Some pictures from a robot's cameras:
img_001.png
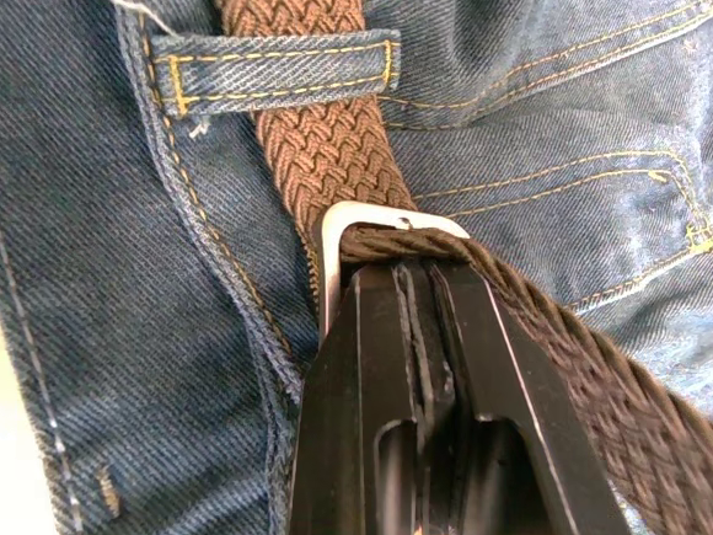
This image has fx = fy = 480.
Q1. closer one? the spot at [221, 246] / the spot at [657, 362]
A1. spot at [221, 246]

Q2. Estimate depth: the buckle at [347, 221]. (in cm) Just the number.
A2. 8.8

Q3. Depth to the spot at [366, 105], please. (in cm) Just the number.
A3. 10.2

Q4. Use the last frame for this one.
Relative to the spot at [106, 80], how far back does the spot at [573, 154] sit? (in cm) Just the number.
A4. 4.0

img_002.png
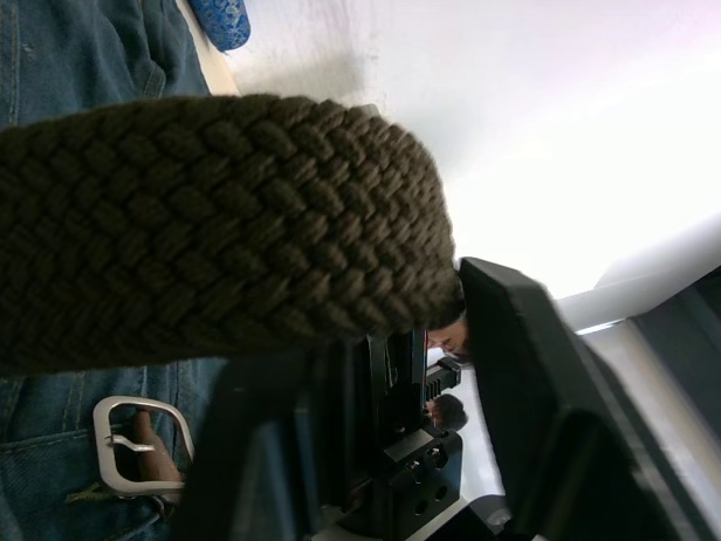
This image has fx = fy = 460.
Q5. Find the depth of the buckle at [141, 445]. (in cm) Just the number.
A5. 16.3

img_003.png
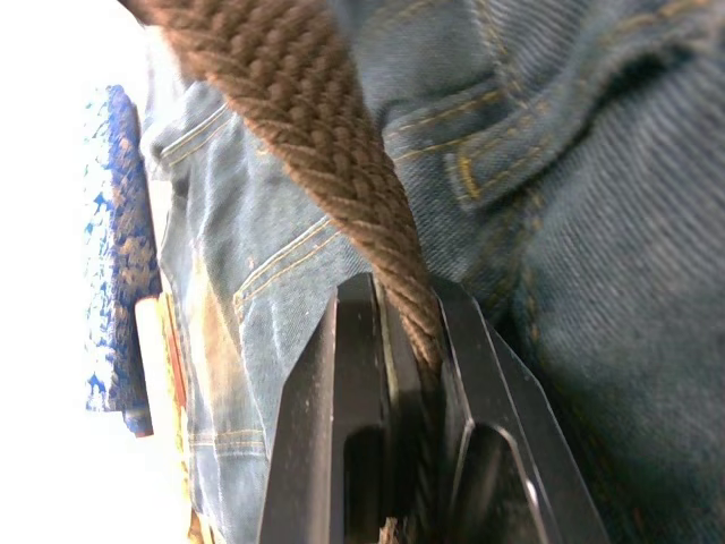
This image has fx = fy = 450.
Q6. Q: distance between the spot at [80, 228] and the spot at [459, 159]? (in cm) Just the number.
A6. 58.4

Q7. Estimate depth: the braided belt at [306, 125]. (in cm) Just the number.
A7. 6.1

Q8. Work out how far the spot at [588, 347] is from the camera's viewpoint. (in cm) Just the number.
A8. 7.4

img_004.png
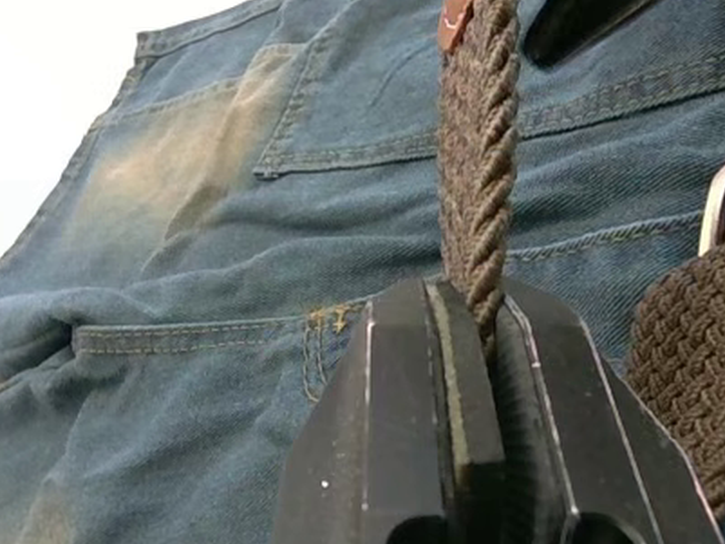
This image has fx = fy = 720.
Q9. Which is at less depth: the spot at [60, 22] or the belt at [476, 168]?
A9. belt at [476, 168]

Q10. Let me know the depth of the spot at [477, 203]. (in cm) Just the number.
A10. 8.2

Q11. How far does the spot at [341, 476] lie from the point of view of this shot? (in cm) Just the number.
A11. 6.2

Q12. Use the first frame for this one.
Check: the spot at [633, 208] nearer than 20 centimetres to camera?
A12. Yep

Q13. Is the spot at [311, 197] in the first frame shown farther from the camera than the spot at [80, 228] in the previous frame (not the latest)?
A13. Nope

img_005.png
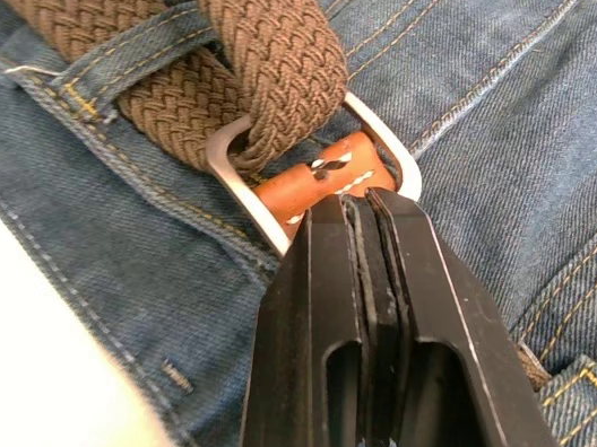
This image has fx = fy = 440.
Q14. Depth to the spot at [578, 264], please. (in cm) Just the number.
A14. 10.6

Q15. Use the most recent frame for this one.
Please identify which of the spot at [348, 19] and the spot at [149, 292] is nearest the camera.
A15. spot at [149, 292]

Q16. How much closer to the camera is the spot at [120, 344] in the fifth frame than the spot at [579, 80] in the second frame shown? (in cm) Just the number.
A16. 83.4

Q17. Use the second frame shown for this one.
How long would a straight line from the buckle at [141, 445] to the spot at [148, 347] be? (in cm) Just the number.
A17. 12.4

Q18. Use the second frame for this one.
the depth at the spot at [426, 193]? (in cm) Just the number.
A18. 7.5

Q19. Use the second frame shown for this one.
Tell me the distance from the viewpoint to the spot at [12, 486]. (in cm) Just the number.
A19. 12.2

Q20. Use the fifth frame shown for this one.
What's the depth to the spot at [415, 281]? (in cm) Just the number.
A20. 6.3

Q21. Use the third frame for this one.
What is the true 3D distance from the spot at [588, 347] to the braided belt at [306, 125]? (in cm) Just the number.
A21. 5.8

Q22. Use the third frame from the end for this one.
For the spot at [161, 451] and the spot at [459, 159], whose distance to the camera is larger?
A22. spot at [161, 451]

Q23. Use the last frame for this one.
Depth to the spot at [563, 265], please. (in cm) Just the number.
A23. 10.7

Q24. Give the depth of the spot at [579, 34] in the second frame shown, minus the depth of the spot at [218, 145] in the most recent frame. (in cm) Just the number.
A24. 72.6

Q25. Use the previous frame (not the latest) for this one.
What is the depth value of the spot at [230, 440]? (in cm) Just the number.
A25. 23.4

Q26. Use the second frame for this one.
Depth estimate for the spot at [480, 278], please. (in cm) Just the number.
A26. 8.4

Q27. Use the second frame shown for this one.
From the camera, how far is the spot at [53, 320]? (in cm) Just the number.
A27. 6.5

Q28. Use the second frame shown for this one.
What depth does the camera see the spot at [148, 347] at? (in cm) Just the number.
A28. 6.3

